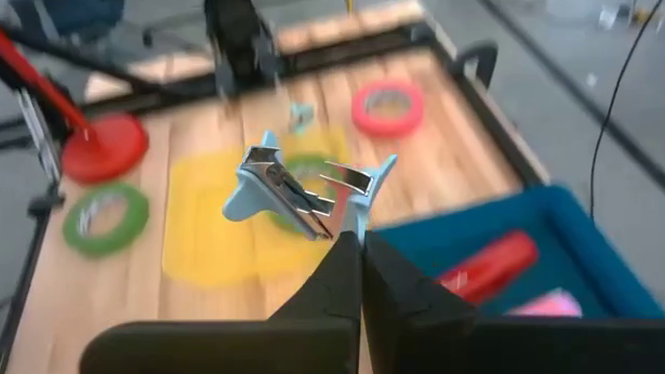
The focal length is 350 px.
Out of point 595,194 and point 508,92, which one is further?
point 508,92

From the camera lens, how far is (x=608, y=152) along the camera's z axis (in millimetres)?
1528

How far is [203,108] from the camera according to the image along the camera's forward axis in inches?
26.44

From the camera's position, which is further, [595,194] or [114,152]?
[595,194]

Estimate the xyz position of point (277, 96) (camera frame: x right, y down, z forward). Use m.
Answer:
(-0.106, -0.172, 0.667)

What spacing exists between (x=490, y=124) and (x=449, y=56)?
6.97 inches

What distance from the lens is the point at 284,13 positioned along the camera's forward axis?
247.9 centimetres

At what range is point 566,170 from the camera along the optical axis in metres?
1.500

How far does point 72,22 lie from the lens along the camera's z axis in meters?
1.783

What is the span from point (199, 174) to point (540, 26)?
231.1 centimetres

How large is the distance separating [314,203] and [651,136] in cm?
201.4

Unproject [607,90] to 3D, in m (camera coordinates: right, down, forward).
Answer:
(1.351, -0.476, 1.737)

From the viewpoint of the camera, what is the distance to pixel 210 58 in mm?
759

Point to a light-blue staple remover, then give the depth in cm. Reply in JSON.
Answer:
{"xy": [291, 190], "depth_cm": 12.8}

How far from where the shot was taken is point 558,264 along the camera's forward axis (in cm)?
43.1

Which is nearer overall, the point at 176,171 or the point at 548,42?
the point at 176,171

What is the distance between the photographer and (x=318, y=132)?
55.9 centimetres

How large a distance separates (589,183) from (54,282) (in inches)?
69.18
